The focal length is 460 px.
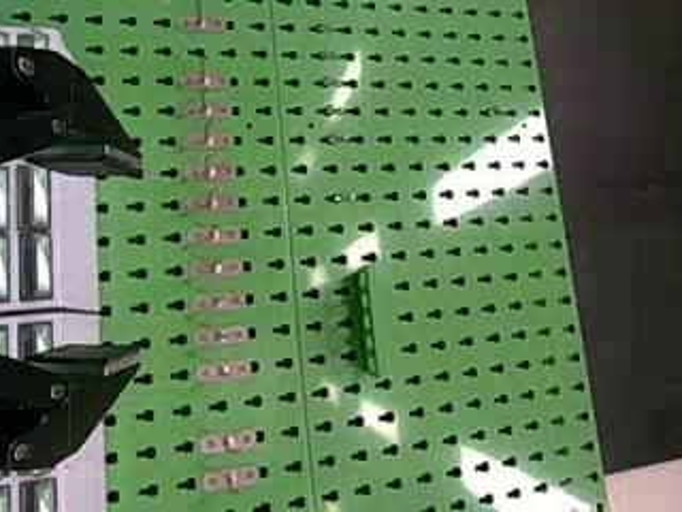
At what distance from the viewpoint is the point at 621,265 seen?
3.033ft

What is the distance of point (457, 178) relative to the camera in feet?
2.61

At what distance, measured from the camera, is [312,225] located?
723 mm

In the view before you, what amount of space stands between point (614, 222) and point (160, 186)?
2.830ft

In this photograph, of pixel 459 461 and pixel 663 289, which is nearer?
pixel 459 461

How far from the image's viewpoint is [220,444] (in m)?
0.64

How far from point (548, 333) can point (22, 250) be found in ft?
2.55

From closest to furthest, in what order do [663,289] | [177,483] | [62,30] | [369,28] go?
1. [177,483]
2. [62,30]
3. [369,28]
4. [663,289]

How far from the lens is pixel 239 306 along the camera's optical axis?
2.226ft

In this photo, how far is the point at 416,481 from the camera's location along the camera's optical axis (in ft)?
2.29

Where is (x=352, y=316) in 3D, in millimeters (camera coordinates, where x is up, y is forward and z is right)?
(-94, 713, 18)

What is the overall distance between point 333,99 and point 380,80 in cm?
9.3

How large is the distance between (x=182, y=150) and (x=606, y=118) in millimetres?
850

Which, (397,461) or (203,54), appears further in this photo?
(203,54)

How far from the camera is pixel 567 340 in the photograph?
793mm

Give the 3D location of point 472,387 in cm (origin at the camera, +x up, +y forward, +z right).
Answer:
(-21.1, 74.1, 21.1)

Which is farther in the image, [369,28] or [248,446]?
[369,28]

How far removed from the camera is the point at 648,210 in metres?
0.96

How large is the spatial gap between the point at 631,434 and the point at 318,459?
0.62m

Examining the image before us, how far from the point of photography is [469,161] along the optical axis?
0.81m

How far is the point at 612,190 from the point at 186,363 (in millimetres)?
879

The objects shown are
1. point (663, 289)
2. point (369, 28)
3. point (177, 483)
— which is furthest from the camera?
point (663, 289)

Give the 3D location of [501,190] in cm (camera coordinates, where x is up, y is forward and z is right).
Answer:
(11.4, 81.4, 28.3)
